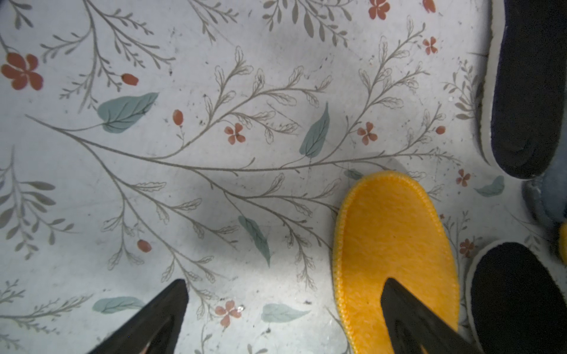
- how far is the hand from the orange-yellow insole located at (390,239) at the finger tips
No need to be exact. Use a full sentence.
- The straight-line distance between the gripper tips and the orange-yellow insole is 82 mm.
